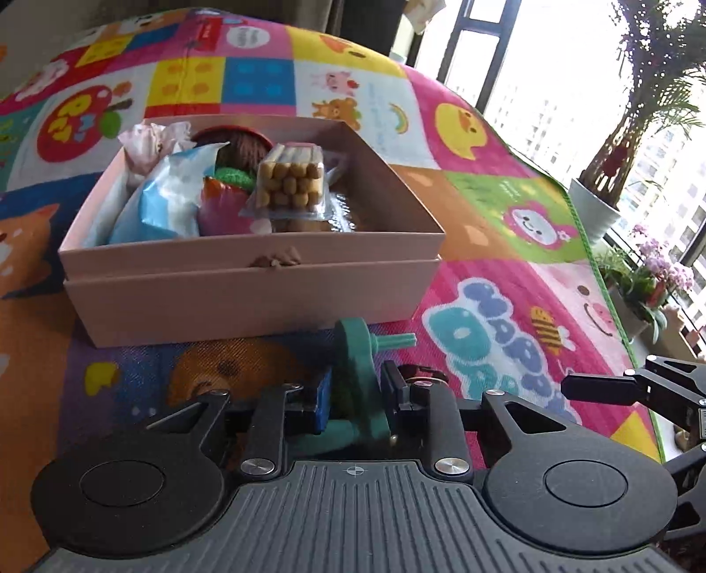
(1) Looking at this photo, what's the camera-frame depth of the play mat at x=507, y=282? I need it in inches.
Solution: Somewhere near 10.9 in.
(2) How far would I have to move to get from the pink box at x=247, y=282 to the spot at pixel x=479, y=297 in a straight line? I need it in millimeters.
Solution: I get 181 mm.
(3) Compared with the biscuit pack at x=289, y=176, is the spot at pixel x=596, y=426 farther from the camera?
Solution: Yes.
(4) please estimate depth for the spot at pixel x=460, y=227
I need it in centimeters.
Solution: Around 32.8 cm.
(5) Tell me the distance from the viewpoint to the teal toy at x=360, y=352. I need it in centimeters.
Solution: Estimated at 13.9 cm.
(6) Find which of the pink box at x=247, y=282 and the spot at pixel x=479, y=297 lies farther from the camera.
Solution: It would be the spot at pixel x=479, y=297.
